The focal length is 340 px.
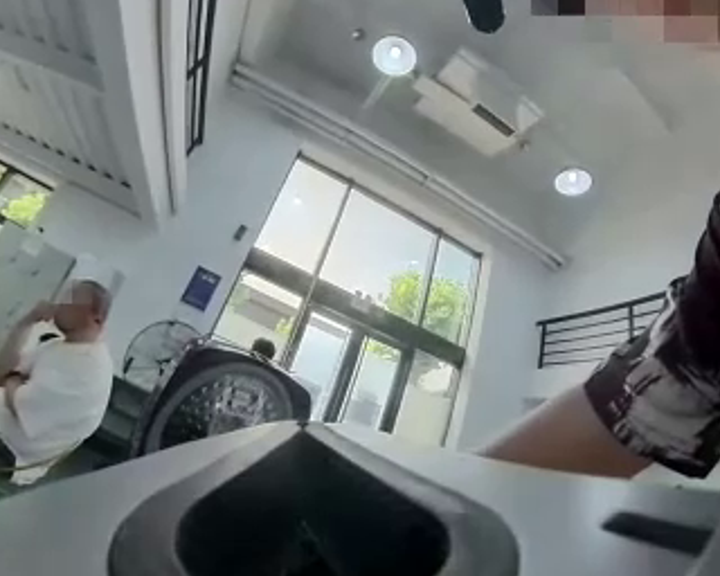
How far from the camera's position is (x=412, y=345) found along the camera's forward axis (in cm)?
485.1

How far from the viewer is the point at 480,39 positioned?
374.3 cm

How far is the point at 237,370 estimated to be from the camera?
44.9 cm

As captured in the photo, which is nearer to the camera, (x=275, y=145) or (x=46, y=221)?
(x=46, y=221)

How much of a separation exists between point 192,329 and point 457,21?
4919 mm

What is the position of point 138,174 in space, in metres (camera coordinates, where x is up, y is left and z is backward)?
(0.966, 1.864, -2.395)

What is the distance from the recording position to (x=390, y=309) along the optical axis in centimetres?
485.0

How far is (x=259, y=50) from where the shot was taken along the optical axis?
396.8 cm

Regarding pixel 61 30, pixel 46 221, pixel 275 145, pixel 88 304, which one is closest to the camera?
pixel 88 304

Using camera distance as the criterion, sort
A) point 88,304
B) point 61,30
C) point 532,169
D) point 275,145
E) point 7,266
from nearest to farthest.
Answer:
point 88,304 → point 61,30 → point 7,266 → point 275,145 → point 532,169

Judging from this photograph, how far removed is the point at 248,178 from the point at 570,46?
14.769 feet

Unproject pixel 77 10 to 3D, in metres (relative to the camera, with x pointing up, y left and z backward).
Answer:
(1.733, 1.673, -1.239)

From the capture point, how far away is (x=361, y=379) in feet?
14.522

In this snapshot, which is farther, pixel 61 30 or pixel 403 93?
pixel 403 93

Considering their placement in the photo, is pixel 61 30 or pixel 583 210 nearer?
pixel 61 30

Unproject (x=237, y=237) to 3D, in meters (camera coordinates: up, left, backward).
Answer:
(0.602, 1.454, -3.835)

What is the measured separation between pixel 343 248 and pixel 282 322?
1.384 meters

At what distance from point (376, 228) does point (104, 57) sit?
4.165 metres

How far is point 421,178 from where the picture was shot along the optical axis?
5.020 metres

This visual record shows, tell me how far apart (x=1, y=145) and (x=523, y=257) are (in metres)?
8.147

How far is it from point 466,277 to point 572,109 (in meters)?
3.003

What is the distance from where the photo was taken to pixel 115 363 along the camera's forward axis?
2905 mm

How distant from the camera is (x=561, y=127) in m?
4.520
